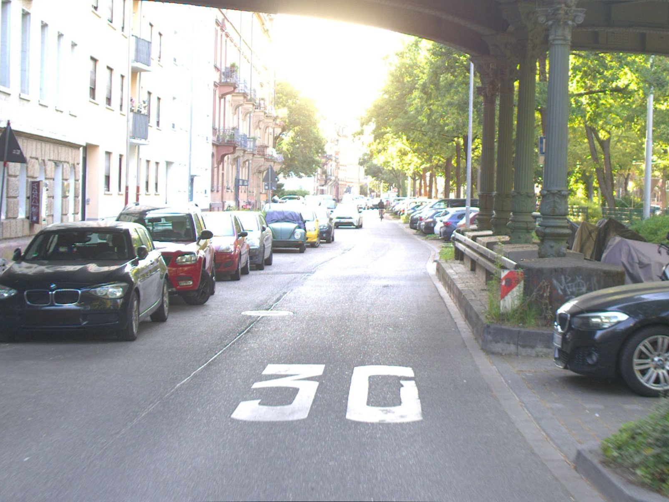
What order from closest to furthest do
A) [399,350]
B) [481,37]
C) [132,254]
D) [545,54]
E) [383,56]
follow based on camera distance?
[399,350] < [132,254] < [545,54] < [481,37] < [383,56]

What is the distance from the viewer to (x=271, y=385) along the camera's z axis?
13505 millimetres

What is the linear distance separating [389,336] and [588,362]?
5680 mm

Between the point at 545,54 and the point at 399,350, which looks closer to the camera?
the point at 399,350

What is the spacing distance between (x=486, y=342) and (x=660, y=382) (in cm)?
492

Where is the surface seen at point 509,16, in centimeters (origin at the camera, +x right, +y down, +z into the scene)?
(320, -426, 2620)

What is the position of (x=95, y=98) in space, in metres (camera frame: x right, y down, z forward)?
(-6.92, -4.39, 41.33)

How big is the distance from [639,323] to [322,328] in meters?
7.54

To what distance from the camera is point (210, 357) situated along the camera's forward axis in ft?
52.4

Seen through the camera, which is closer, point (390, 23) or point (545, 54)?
point (545, 54)

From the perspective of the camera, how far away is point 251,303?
23.9 meters

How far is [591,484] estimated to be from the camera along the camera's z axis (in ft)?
28.3

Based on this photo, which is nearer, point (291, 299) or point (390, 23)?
point (291, 299)

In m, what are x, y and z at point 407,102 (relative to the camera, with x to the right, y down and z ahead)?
(3.98, -8.08, 78.58)

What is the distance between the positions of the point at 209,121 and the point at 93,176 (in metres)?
32.8

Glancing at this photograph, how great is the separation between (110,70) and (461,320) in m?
26.0

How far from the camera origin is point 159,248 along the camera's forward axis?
64.8ft

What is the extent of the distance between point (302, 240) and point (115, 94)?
764 centimetres

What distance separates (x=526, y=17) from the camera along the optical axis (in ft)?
72.3

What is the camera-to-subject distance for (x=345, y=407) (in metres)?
12.0

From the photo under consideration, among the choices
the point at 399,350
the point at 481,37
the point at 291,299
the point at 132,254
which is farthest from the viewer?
the point at 481,37

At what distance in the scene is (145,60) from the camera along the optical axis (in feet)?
167

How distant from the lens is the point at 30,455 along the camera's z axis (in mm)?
9568
